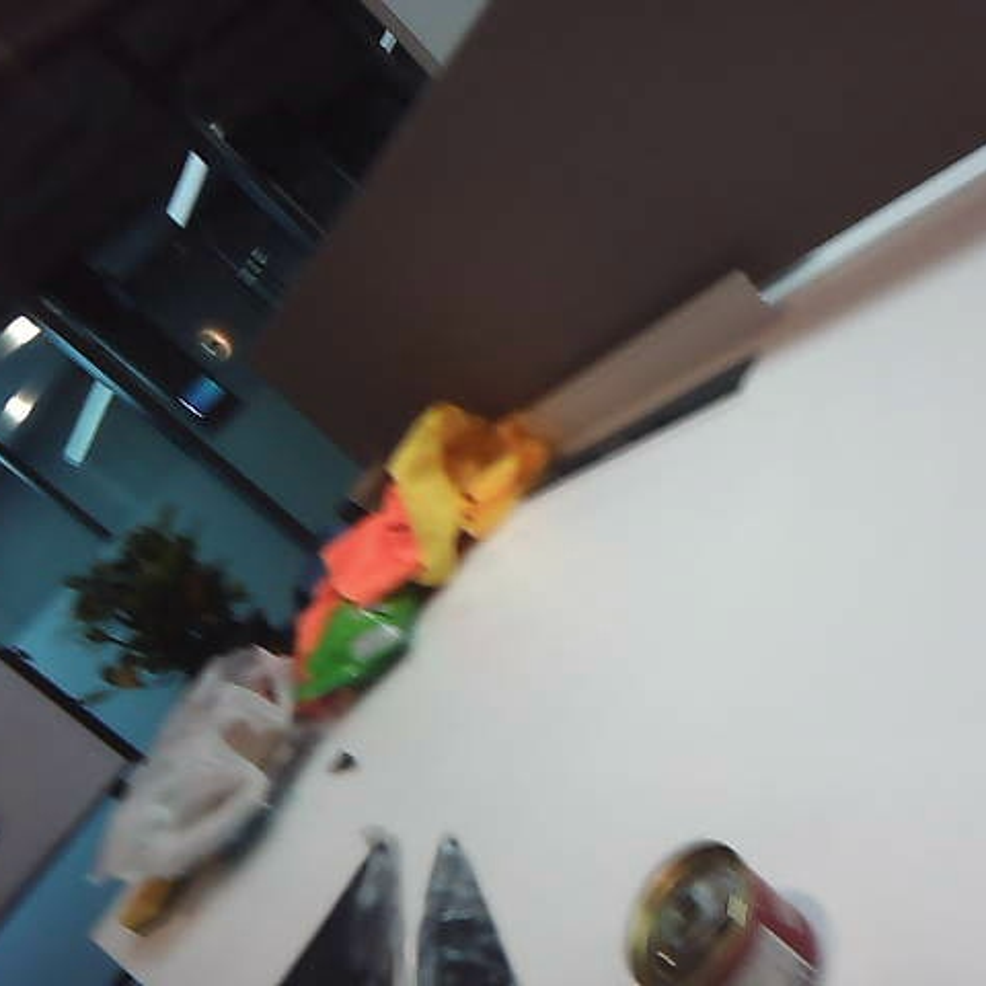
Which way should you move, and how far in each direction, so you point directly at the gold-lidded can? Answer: Right by 0.072 meters, down by 0.200 meters.
